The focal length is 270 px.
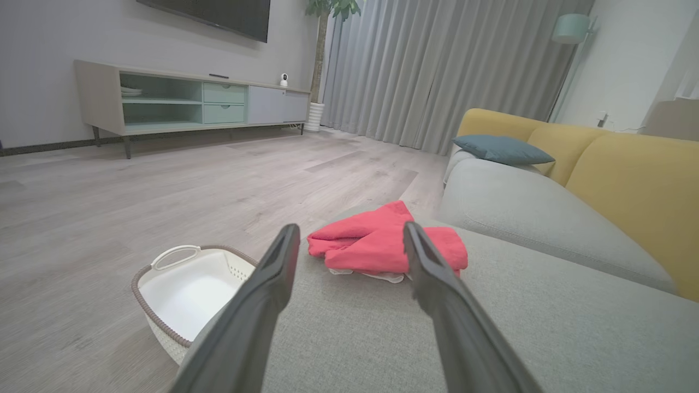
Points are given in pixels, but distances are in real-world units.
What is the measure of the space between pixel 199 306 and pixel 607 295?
0.767 metres

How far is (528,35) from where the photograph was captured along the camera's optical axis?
2.964m

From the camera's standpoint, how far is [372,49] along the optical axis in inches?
142.70

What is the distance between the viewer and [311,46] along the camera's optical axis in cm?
337.2

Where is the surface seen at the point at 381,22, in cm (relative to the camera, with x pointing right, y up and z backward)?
(41.9, 247.8, -348.7)

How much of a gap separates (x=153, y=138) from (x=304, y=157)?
114.4 cm

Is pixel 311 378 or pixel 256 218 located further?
pixel 256 218

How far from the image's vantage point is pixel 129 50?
1.617 metres

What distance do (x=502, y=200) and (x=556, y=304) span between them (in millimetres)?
549

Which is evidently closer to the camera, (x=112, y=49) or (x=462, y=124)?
(x=112, y=49)

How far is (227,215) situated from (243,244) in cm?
24.1

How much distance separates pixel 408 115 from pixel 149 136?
118.33 inches

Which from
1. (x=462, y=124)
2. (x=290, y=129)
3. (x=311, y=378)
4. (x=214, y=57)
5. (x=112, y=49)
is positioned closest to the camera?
(x=311, y=378)

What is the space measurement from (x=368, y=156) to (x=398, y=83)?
156.6 centimetres

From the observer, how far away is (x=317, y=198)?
149.5 cm

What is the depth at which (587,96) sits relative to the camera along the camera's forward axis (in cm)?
224.0

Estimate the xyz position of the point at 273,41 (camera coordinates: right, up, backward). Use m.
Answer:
(-0.798, 1.755, -2.756)

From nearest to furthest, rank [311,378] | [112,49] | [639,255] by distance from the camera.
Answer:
[311,378]
[639,255]
[112,49]

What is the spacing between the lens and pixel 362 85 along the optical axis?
12.532 feet

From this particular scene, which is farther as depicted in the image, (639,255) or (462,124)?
(462,124)

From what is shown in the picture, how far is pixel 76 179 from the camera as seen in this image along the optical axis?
1.192m

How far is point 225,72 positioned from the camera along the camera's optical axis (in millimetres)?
2345

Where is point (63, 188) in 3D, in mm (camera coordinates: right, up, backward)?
(-1249, 90, -1100)
